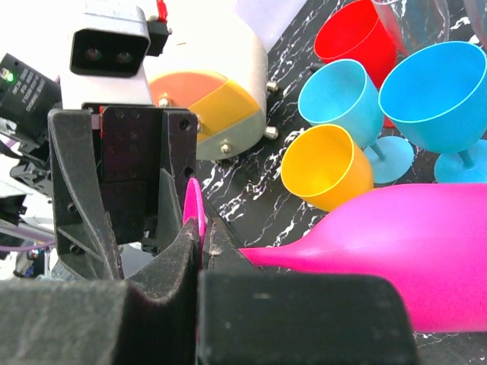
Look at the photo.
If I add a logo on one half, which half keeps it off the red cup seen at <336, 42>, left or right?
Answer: left
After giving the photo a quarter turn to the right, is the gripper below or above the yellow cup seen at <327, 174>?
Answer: above
